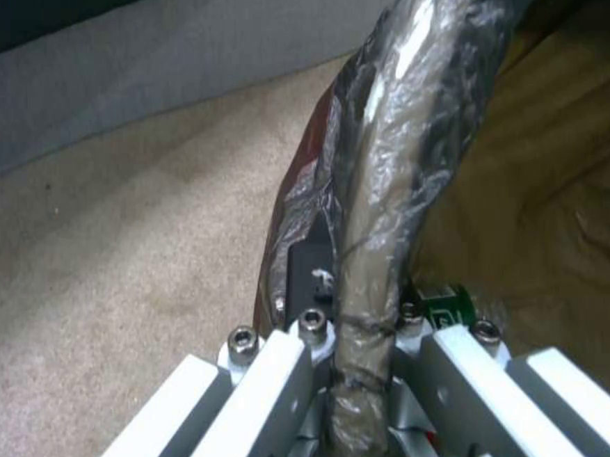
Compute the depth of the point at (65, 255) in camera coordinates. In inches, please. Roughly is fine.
16 in.

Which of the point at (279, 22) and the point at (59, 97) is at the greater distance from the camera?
The point at (279, 22).

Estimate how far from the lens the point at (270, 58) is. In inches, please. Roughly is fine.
23 in.

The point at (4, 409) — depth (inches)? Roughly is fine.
13 in.

